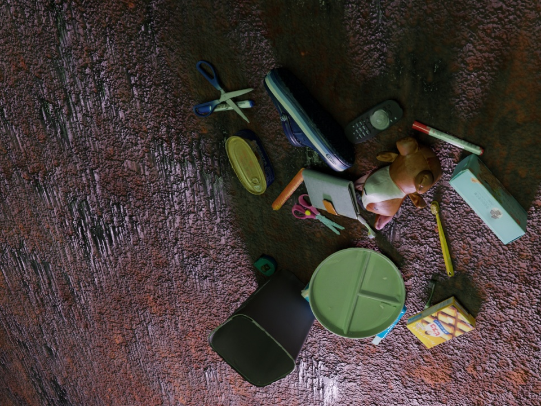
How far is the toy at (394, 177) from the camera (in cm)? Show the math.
Edges: (361, 202), (438, 158)
Real size across the line of sight ≈ 17.8 cm
Apparent size = √((438 - 361)² + (202 - 158)²) = 89 px
Focal length ≈ 520 px
Distance = focal length · real size / apparent size = 520 · 17.8 / 89 = 104.0 cm
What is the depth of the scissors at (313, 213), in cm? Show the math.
Edges: (298, 197), (339, 234)
Real size across the line of sight ≈ 13.1 cm
Apparent size = √((339 - 298)² + (234 - 197)²) = 55 px
Distance = focal length · real size / apparent size = 520 · 13.1 / 55 = 123.9 cm
